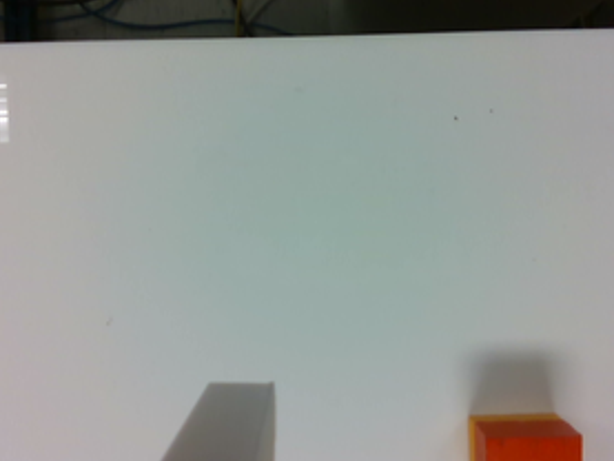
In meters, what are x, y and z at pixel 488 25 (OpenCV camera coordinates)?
(0.251, -0.283, 0.939)

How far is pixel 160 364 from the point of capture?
312 mm

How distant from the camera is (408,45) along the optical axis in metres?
0.304

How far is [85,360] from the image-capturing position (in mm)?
312

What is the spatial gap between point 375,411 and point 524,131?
5.62 inches

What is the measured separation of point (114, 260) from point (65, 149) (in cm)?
5.4

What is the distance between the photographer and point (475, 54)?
11.96 inches

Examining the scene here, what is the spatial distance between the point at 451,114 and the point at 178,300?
149mm

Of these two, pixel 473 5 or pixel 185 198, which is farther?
pixel 473 5

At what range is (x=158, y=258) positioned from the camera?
30.9 cm

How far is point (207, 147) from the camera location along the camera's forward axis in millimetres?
307

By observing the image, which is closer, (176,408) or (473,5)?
(176,408)

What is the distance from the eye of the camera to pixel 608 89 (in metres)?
0.304

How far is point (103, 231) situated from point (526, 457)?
0.676 feet

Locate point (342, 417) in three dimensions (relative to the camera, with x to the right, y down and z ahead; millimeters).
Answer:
(16, 85, 312)

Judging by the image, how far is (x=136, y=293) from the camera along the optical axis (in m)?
0.310

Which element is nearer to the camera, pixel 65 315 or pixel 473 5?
pixel 65 315

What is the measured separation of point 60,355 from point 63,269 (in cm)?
3.9

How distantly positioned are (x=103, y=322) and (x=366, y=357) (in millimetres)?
121

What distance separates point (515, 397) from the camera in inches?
12.25

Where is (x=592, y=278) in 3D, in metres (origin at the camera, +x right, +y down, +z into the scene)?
(0.129, 0.021, 0.308)
